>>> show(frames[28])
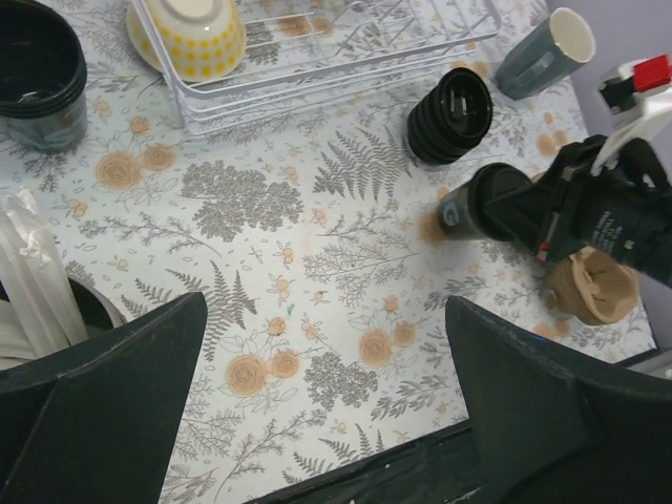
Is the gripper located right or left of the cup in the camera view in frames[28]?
Left.
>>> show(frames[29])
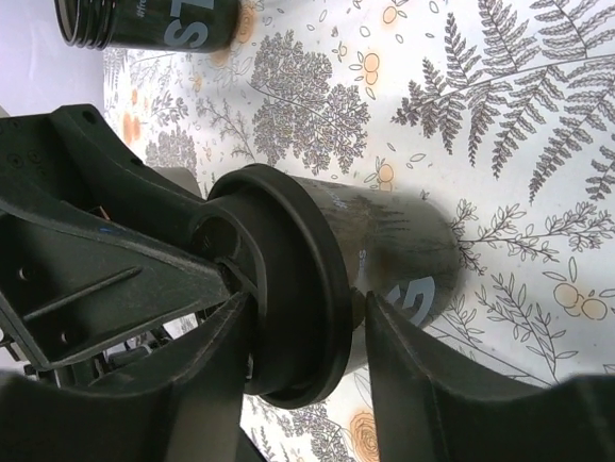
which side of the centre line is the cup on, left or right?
Left.
